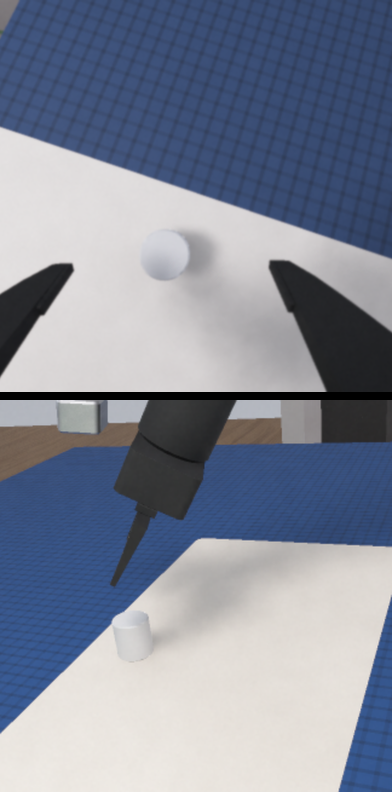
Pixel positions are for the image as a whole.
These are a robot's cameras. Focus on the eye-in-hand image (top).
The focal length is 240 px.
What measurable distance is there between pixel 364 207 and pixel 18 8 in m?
0.327

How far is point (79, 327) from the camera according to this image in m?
0.170

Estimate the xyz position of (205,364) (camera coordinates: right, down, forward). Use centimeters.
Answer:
(0.6, 11.7, 17.0)

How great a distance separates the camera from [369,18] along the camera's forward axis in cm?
21.6

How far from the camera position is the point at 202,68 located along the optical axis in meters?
0.203

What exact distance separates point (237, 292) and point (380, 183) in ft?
0.463

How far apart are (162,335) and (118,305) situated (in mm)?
37

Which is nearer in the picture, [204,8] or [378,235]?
[378,235]

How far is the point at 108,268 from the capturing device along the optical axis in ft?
0.580

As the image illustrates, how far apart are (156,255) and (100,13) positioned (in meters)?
0.209

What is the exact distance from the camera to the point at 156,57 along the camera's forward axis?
20.3 cm

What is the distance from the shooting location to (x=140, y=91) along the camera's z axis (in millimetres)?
198

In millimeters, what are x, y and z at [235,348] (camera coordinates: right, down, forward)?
(27, 107, 172)

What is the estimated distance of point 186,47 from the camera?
0.206 meters

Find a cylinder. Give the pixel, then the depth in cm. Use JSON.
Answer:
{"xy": [164, 254], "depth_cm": 14.7}

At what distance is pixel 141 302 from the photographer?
0.571 feet
